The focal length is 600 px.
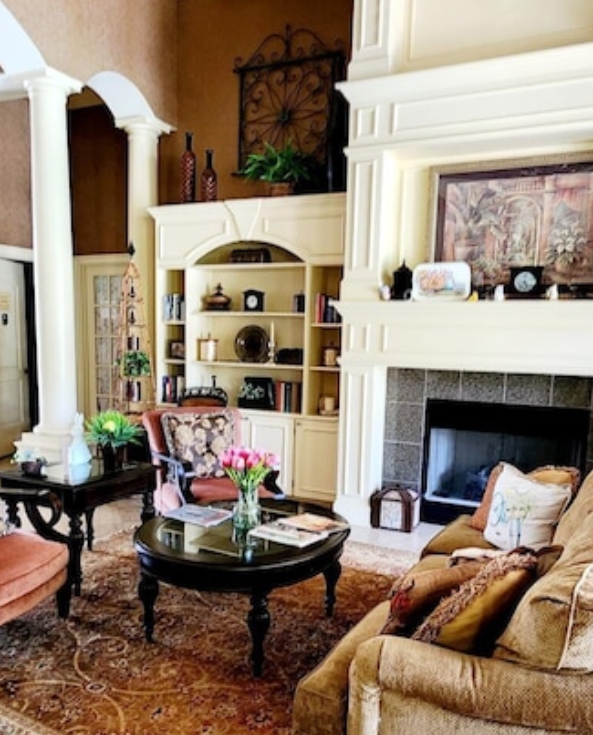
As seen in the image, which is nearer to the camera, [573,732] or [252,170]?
[573,732]

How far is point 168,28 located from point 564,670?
19.1 feet

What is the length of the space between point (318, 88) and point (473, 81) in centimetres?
160

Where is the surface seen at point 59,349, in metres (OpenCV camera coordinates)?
(-1.83, -0.14, 4.61)

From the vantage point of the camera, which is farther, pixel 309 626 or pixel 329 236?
pixel 329 236

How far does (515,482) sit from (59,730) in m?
2.11

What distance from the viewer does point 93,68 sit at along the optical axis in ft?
15.4

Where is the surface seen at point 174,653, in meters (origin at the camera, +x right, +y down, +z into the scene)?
(-0.54, 1.25, 2.58)

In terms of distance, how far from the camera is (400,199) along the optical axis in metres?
4.47

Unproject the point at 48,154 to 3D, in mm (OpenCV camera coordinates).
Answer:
(-1845, -1575, 4482)

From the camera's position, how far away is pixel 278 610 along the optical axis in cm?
301

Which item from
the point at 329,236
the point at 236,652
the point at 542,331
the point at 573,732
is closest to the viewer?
the point at 573,732

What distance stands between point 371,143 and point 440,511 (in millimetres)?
2673

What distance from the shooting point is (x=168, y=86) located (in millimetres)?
5521

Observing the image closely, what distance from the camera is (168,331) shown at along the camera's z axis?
5.48m

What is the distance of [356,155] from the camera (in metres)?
4.27

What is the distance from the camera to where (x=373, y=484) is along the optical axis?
4.44 m

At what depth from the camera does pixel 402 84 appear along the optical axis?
13.3 feet

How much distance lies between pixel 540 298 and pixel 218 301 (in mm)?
2581

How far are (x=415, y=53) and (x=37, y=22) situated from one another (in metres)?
2.60

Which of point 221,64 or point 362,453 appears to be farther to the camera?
point 221,64

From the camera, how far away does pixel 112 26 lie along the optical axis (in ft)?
15.9

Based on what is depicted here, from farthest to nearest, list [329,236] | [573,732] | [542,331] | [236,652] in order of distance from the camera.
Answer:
[329,236], [542,331], [236,652], [573,732]
